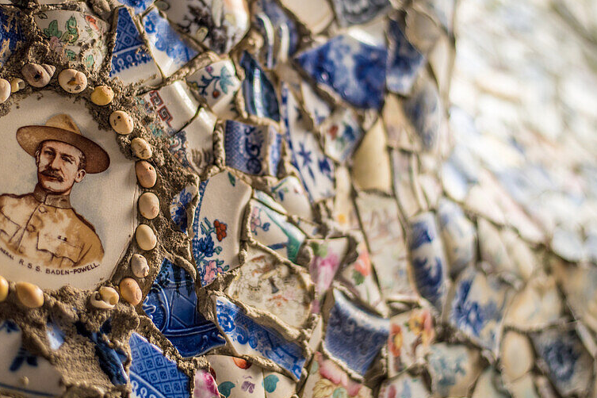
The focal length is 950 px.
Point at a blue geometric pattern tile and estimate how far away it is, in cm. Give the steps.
Pixel: (179, 312)
Edge pixels: (158, 272), (202, 353)
Span in the image = √((202 − 158)² + (353 − 272)²) = 92 px
True span ≈ 4.0 cm
Depth = focal length × true span / span in the image = 950 × 4.0 / 92 = 41.3 cm
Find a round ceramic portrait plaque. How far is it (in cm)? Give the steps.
Pixel: (49, 195)
Edge pixels: (25, 96), (74, 286)
Span in the image = √((74 − 25)² + (286 − 96)²) = 196 px
True span ≈ 8.0 cm
Depth = focal length × true span / span in the image = 950 × 8.0 / 196 = 38.8 cm
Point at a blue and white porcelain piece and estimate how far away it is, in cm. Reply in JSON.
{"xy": [1, 360], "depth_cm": 36.6}
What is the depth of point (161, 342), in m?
0.400
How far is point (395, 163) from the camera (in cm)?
51.3
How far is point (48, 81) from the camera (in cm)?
38.9
